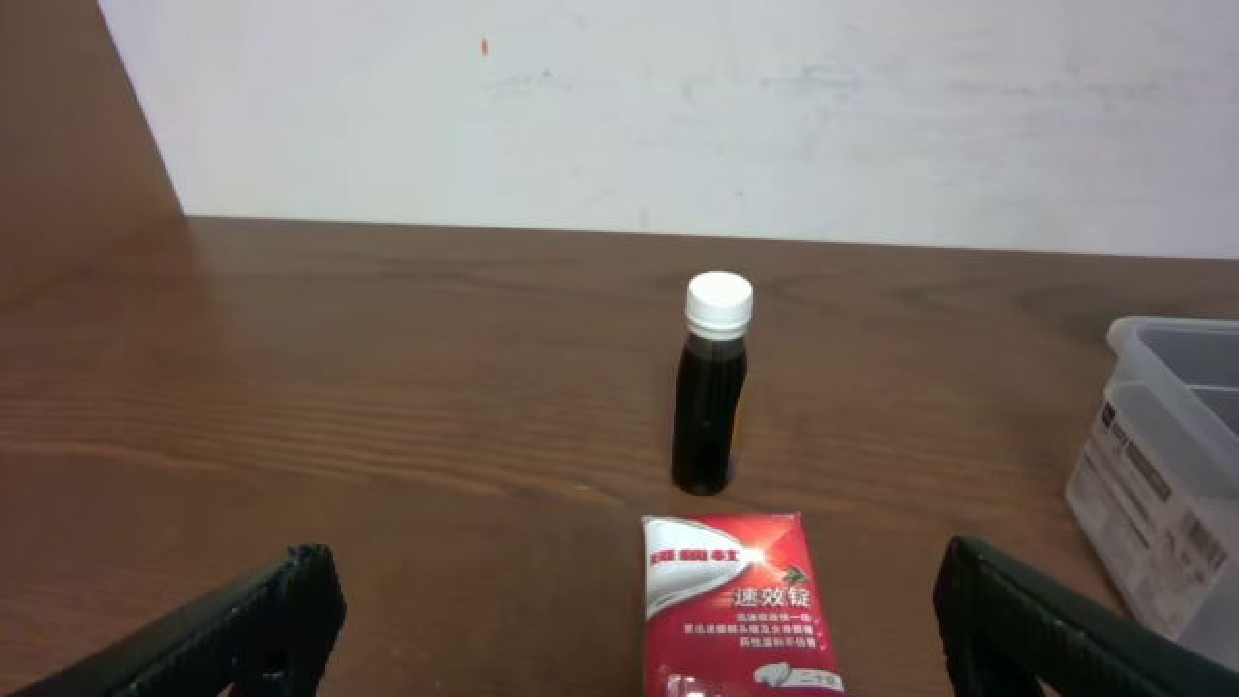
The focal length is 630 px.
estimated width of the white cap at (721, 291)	1.1 in.
